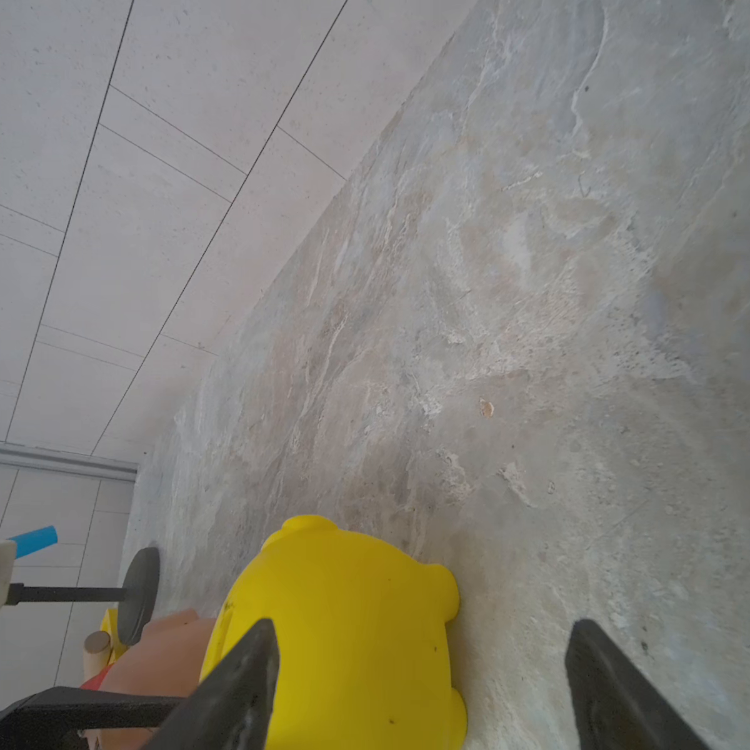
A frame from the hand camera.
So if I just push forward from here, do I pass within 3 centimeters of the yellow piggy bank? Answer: nope
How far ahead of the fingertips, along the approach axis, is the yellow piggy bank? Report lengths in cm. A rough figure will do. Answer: 5 centimeters
